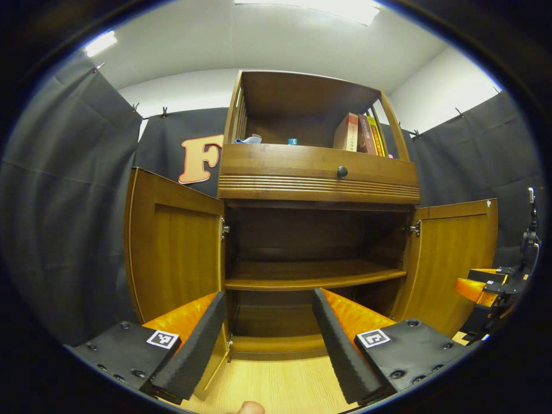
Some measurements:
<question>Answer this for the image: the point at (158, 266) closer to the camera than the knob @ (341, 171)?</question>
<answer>yes</answer>
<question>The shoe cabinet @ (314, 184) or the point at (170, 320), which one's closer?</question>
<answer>the point at (170, 320)</answer>
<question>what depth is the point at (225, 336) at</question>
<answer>roughly 37.0 cm</answer>
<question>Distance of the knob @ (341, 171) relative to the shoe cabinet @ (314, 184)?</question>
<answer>roughly 7.6 cm</answer>
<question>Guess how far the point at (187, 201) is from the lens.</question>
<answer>roughly 24.2 cm</answer>
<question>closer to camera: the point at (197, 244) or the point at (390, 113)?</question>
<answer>the point at (197, 244)</answer>
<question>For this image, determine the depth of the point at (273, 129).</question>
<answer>roughly 83.5 cm</answer>
